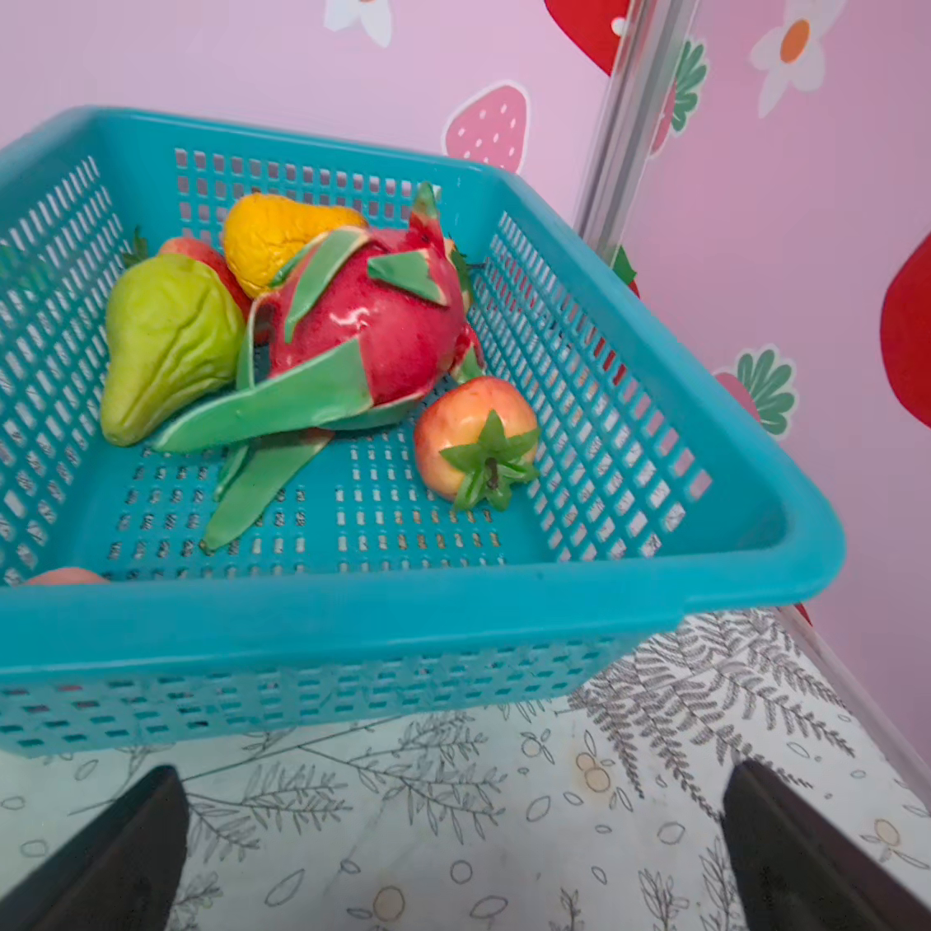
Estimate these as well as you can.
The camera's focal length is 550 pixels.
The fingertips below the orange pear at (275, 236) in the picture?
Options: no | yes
yes
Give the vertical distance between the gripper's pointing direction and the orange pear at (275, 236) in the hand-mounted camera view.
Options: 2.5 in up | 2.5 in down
2.5 in up
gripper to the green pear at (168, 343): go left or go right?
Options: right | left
left
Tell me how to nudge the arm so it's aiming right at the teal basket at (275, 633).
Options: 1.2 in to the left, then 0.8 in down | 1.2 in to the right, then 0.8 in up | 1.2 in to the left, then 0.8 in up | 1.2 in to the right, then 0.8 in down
1.2 in to the left, then 0.8 in up
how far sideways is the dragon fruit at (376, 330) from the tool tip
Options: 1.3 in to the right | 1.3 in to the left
1.3 in to the left
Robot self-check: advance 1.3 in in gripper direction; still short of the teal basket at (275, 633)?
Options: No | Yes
No
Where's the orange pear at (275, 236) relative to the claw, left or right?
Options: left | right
left
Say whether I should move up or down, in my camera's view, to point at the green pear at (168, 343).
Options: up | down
up
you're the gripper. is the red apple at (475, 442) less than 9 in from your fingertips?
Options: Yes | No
Yes
